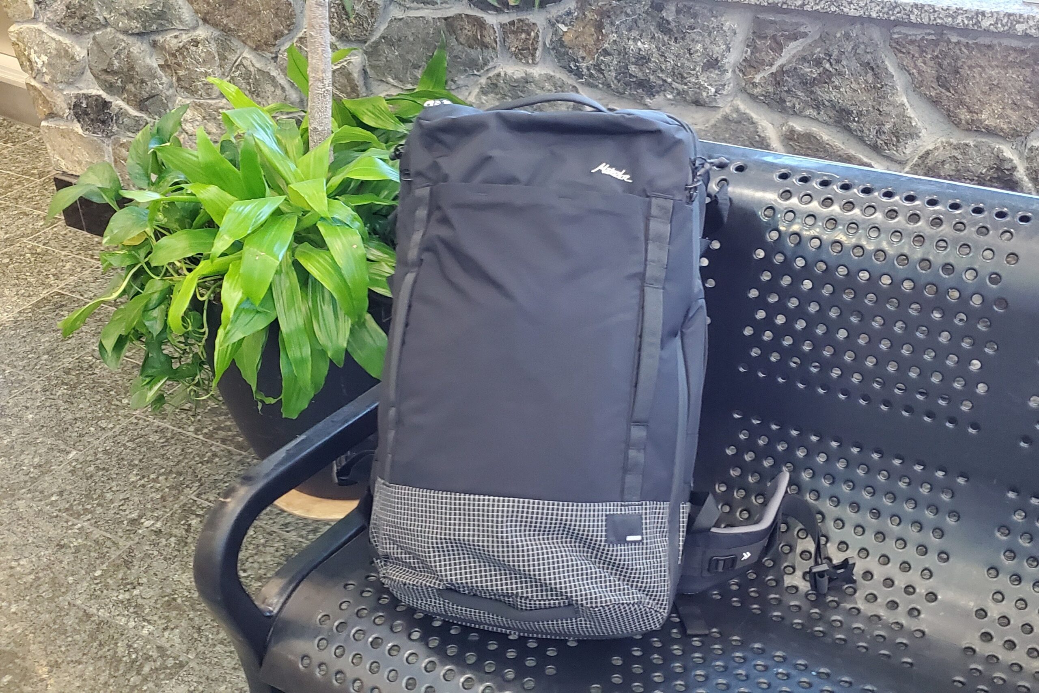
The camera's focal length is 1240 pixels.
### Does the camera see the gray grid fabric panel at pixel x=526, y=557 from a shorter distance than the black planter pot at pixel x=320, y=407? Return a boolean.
True

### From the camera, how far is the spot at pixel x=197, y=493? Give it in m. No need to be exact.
About 1.98 m.

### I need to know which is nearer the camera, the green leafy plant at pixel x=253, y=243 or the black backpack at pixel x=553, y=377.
Going with the black backpack.

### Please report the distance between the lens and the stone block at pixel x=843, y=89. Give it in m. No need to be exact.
Roughly 1.72 m.

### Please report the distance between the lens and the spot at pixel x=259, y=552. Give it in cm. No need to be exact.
The spot at pixel x=259, y=552 sits about 188 cm away.

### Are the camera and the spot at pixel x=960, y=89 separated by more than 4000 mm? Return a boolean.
False

